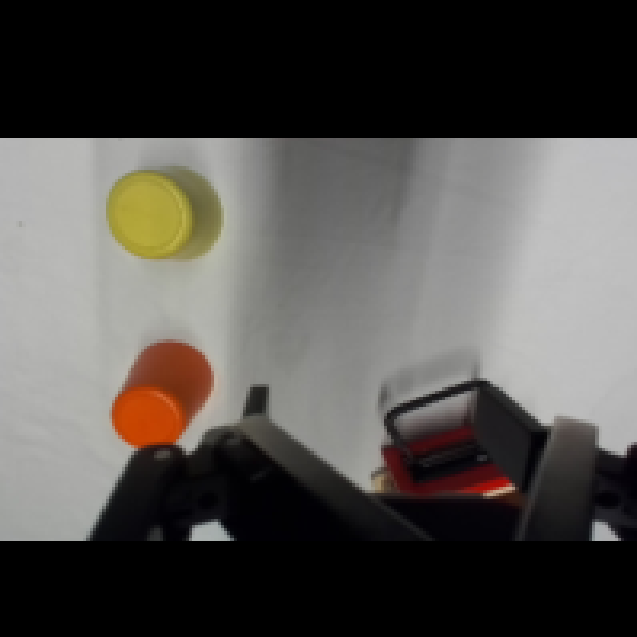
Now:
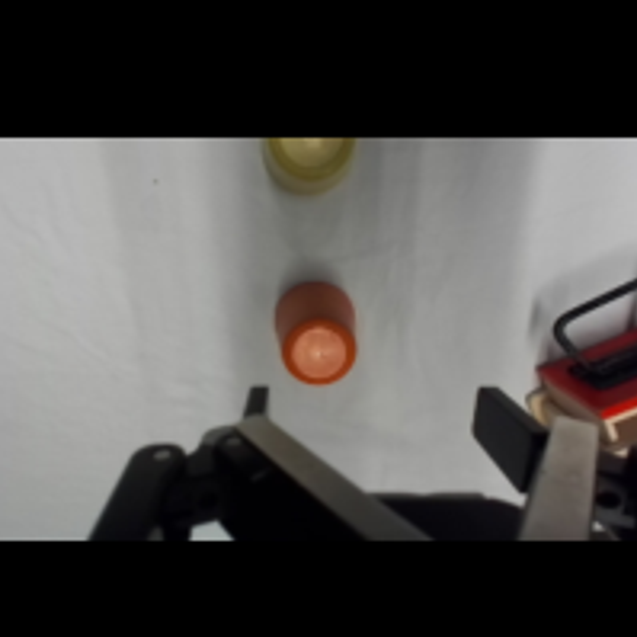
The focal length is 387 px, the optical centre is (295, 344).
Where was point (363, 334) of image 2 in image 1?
[220, 397]
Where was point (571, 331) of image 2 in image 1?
[414, 419]
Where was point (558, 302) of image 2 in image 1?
[402, 392]
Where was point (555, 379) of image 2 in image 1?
[389, 463]
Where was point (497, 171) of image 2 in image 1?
[352, 268]
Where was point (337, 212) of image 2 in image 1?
[202, 281]
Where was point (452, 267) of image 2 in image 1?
[309, 346]
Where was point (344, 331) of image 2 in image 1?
[179, 400]
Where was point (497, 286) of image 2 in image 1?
[349, 369]
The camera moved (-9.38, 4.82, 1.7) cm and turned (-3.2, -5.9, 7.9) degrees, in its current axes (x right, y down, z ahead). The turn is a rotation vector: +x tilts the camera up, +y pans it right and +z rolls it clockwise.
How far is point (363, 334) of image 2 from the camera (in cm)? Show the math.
Same point in image 1: (220, 397)
Lens distortion: small
Corrected for the turn = (220, 397) rotated by (3.2, 5.9, -7.9) degrees = (267, 381)
Parallax in x = 267 - 363 = -96 px
Pixels from centre = 267 - 295 = -28 px
Depth = (focal length · move right - pixels from centre · move ahead) / parallax = (387 · (-9.38) - (-28) · 1.7) / (-96) = (-3630.06 - (-47.6)) / (-96) = -3582.46 / (-96) = 37.3 cm
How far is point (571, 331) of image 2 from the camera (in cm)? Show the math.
Same point in image 1: (414, 419)
Lens distortion: small
Corrected for the turn = (414, 419) rotated by (3.2, 5.9, -7.9) degrees = (466, 379)
Parallax in x = 466 - 571 = -105 px
Pixels from centre = 466 - 295 = 171 px
Depth = (focal length · move right - pixels from centre · move ahead) / parallax = (387 · (-9.38) - 171 · 1.7) / (-105) = (-3630.06 - 290.7) / (-105) = -3920.76 / (-105) = 37.3 cm
